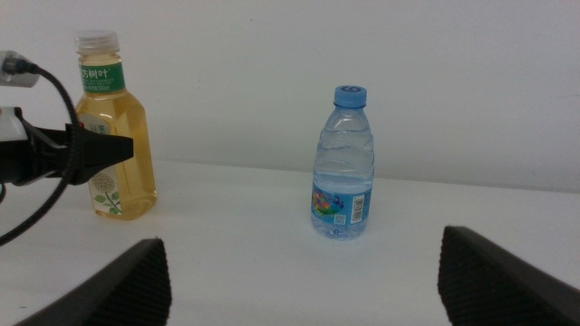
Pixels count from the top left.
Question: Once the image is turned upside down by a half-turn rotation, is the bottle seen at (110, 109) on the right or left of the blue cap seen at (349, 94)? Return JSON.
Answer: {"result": "right"}

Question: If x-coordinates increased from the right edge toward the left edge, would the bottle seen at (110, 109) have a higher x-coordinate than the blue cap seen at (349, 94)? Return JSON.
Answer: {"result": "yes"}

